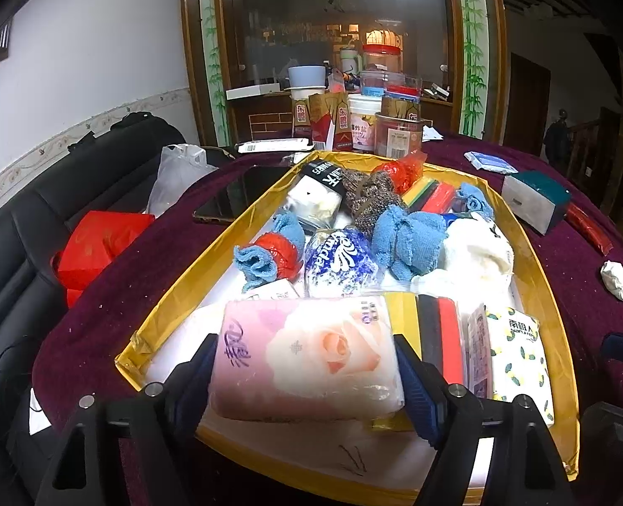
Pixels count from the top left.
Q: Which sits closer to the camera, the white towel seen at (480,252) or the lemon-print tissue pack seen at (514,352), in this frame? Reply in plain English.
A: The white towel seen at (480,252) and the lemon-print tissue pack seen at (514,352) differ in depth, and the closer of them is the lemon-print tissue pack.
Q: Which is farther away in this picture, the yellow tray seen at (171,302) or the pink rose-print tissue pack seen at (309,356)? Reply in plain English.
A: Given the yellow tray seen at (171,302) and the pink rose-print tissue pack seen at (309,356), the farther one from the lens is the yellow tray.
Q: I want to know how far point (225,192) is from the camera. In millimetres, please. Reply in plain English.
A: The camera sees point (225,192) at a depth of 309 mm.
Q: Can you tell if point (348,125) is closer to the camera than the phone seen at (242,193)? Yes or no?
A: No
